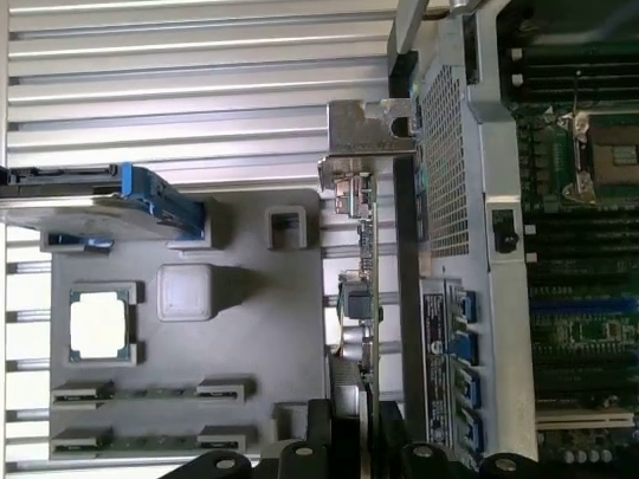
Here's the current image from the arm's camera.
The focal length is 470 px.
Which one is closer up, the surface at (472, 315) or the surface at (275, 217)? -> the surface at (472, 315)
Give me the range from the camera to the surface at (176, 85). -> 39.4 centimeters
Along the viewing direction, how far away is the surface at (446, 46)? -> 23.2 centimeters
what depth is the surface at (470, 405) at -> 22.9 centimeters
